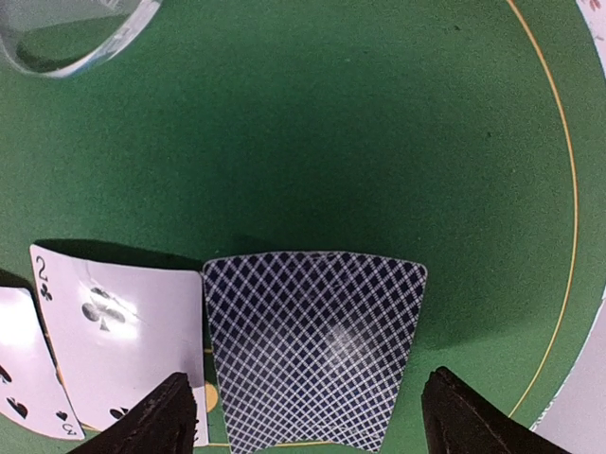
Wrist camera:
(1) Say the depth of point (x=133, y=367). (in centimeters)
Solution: 9.3 centimeters
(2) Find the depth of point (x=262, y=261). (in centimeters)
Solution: 8.7 centimeters
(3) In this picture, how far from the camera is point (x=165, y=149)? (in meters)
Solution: 0.076 meters
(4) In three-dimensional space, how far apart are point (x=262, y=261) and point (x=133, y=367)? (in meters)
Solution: 0.061 meters
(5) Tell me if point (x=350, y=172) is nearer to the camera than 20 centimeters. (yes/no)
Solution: yes
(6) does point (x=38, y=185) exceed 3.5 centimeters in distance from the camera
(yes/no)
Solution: yes
